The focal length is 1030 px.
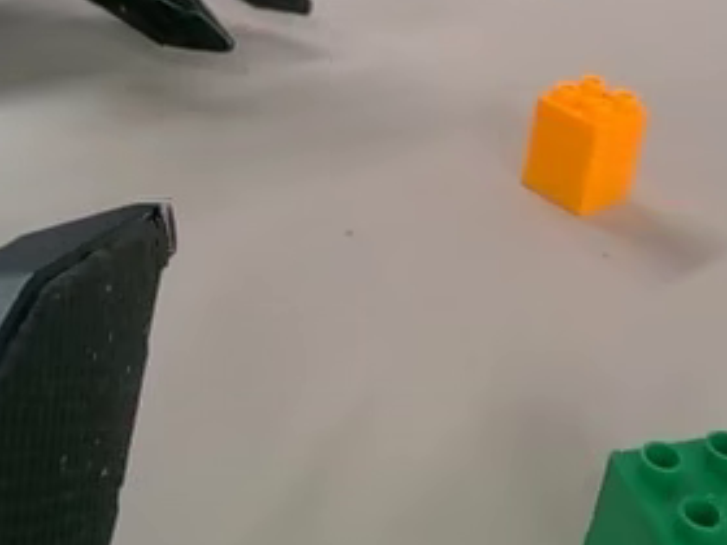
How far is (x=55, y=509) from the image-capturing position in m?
0.079

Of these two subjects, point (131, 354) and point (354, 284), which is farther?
point (354, 284)

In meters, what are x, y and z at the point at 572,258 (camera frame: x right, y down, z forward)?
(0.072, -0.005, 0.348)

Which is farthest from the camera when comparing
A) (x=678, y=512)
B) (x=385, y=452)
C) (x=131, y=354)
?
(x=385, y=452)

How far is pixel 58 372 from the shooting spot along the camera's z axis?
7.9 centimetres

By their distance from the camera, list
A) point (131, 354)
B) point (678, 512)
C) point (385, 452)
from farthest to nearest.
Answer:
1. point (385, 452)
2. point (678, 512)
3. point (131, 354)

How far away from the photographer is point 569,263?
34.5 cm

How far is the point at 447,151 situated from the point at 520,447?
0.554 ft

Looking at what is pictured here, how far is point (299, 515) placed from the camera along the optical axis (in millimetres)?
243

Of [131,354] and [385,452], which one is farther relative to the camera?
[385,452]

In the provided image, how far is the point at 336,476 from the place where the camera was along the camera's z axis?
254 millimetres

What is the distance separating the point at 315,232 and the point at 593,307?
95mm

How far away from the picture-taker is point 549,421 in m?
0.275

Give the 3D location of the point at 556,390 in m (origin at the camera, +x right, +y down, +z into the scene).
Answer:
(0.054, 0.033, 0.285)

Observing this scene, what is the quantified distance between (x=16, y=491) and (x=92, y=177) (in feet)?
0.998

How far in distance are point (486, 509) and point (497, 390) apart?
43 millimetres

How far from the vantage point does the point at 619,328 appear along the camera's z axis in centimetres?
31.5

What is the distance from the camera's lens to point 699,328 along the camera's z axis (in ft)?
1.047

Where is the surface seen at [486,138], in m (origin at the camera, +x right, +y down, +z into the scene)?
(0.052, -0.056, 0.420)

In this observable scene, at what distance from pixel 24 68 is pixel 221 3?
0.393ft

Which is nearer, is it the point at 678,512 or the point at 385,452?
the point at 678,512

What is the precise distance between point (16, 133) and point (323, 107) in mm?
118

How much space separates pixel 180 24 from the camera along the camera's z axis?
43.6 cm
